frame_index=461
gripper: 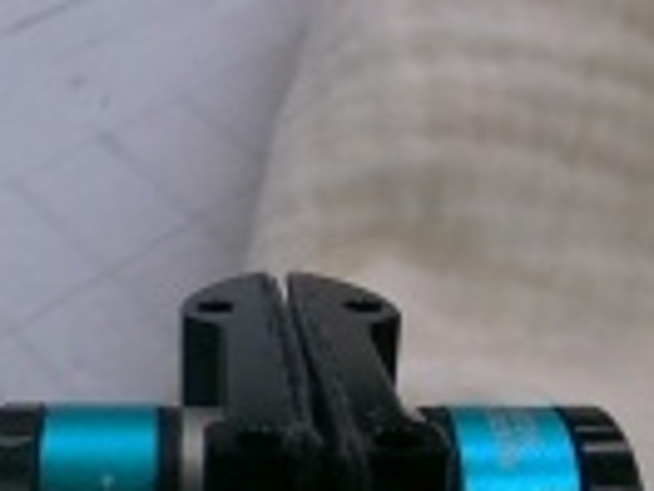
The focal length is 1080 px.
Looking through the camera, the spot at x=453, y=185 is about 16.9 cm away.
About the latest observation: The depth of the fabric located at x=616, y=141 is 17.7 cm.
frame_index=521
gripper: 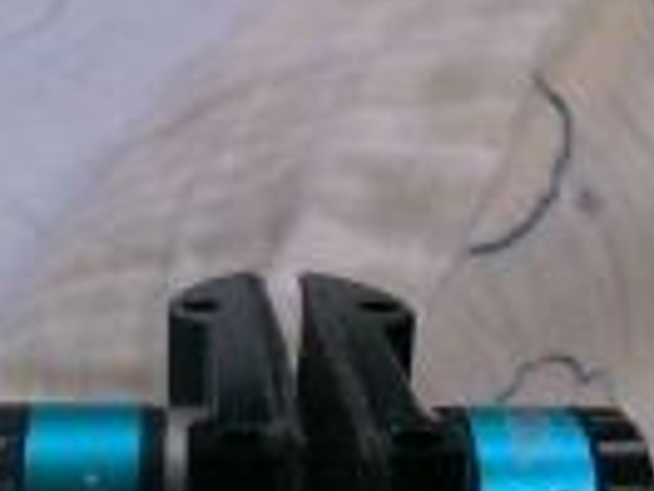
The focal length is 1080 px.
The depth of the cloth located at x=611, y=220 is 19.9 cm.
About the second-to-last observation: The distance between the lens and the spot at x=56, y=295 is 16.1 cm.
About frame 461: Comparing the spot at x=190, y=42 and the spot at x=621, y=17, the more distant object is the spot at x=190, y=42.
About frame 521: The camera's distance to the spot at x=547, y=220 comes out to 18.9 cm.
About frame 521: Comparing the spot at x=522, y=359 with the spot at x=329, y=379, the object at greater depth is the spot at x=522, y=359.
